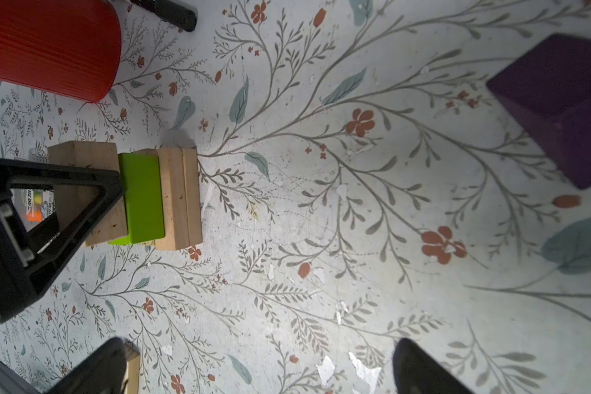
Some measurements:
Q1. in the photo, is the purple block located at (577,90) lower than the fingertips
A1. no

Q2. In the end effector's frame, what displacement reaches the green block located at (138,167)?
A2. left by 8.4 cm, up by 2.0 cm and forward by 12.1 cm

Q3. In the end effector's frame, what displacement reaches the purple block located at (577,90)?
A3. right by 11.4 cm, up by 7.7 cm and forward by 3.9 cm

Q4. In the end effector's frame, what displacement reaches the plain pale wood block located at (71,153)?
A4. left by 11.1 cm, up by 3.7 cm and forward by 9.6 cm

